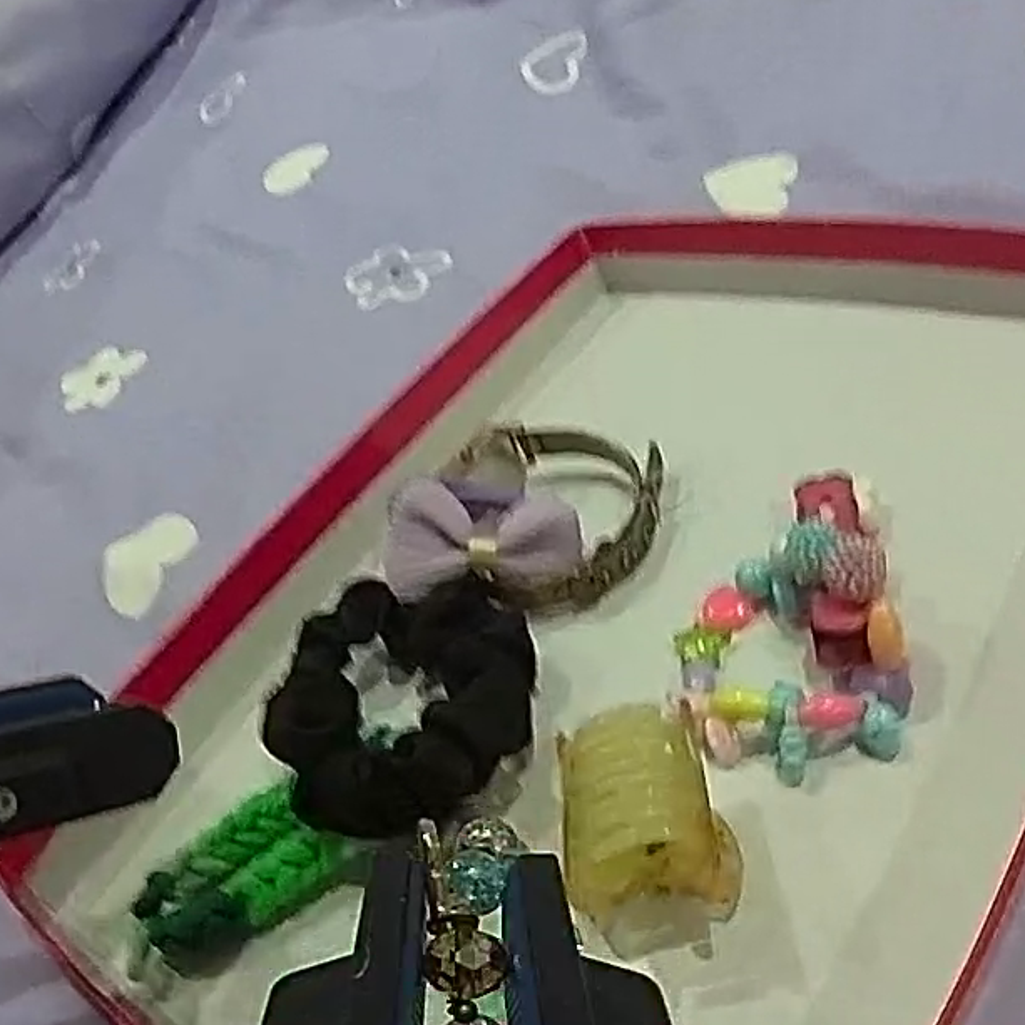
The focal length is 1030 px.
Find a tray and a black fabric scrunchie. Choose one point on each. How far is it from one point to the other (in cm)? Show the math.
Tray: pixel (992, 378), depth ≈ 24.9 cm
Black fabric scrunchie: pixel (480, 666), depth ≈ 22.9 cm
Gap in the image plane ≈ 16.0 cm
Depth gap = 24.9 - 22.9 = 2.0 cm
Distance = sqrt(gap in the image plane^2 + depth gap^2) = sqrt(16.0^2 + 2.0^2) = 16.1 cm
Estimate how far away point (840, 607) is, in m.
0.200
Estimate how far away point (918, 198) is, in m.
0.308
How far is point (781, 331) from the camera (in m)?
0.299
